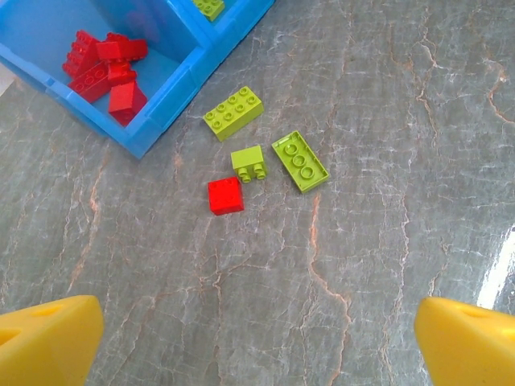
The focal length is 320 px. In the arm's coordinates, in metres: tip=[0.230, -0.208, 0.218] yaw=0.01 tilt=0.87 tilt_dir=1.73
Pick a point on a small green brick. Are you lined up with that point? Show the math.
Small green brick: pixel (248, 162)
Spot straight below the gripper: (301, 322)
Error right in the image ≈ -0.042 m
Error up in the image ≈ 0.147 m
Image right, in the arm's axes = (cos(yaw), sin(yaw)) = (cos(0.01), sin(0.01)) = (1.000, 0.010)
Image up, in the arm's axes = (-sin(yaw), cos(yaw)) = (-0.010, 1.000)
Move = error right × image right + error up × image up = -0.042 × (1.000, 0.010) + 0.147 × (-0.010, 1.000) = (-0.043, 0.147) m
Target = tip + move = (0.230, -0.208) + (-0.043, 0.147) = (0.187, -0.061) m
Distance to move = √((-0.043)² + 0.147²) = 0.153 m
Lined up (within 0.02 m)? 0.153 ≥ 0.02, so no
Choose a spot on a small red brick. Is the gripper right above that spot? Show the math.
Small red brick: pixel (225, 195)
Spot straight below the gripper: (301, 322)
Error right in the image ≈ -0.068 m
Error up in the image ≈ 0.119 m
Image right, in the arm's axes = (cos(yaw), sin(yaw)) = (cos(0.01), sin(0.01)) = (1.000, 0.010)
Image up, in the arm's axes = (-sin(yaw), cos(yaw)) = (-0.010, 1.000)
Move = error right × image right + error up × image up = -0.068 × (1.000, 0.010) + 0.119 × (-0.010, 1.000) = (-0.069, 0.118) m
Target = tip + move = (0.230, -0.208) + (-0.069, 0.118) = (0.161, -0.090) m
Distance to move = √((-0.069)² + 0.118²) = 0.137 m
Lined up (within 0.02 m)? 0.137 ≥ 0.02, so no
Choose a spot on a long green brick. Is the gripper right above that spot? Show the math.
Long green brick: pixel (232, 112)
Spot straight below the gripper: (301, 322)
Error right in the image ≈ -0.062 m
Error up in the image ≈ 0.221 m
Image right, in the arm's axes = (cos(yaw), sin(yaw)) = (cos(0.01), sin(0.01)) = (1.000, 0.010)
Image up, in the arm's axes = (-sin(yaw), cos(yaw)) = (-0.010, 1.000)
Move = error right × image right + error up × image up = -0.062 × (1.000, 0.010) + 0.221 × (-0.010, 1.000) = (-0.064, 0.220) m
Target = tip + move = (0.230, -0.208) + (-0.064, 0.220) = (0.166, 0.012) m
Distance to move = √((-0.064)² + 0.220²) = 0.229 m
Lined up (within 0.02 m)? 0.229 ≥ 0.02, so no
